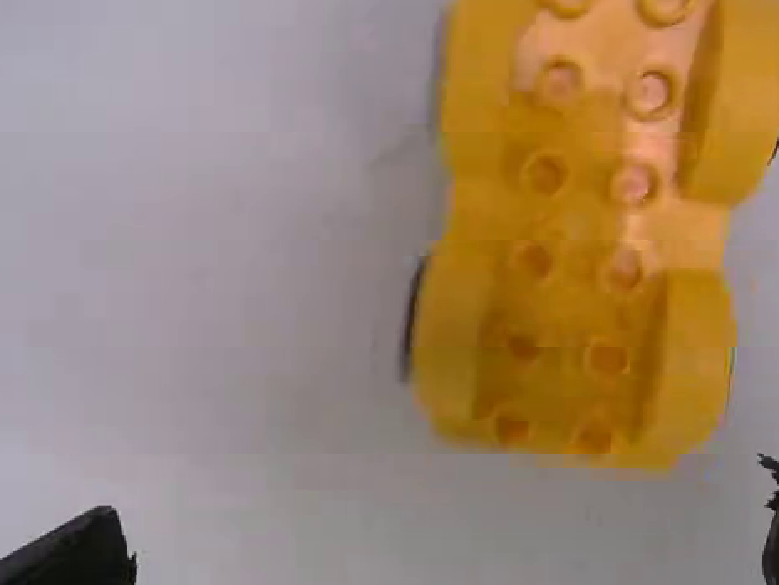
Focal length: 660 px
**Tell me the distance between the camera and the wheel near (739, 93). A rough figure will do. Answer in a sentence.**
The wheel near (739, 93) is at a depth of 4 in.

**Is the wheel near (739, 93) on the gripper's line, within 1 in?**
no

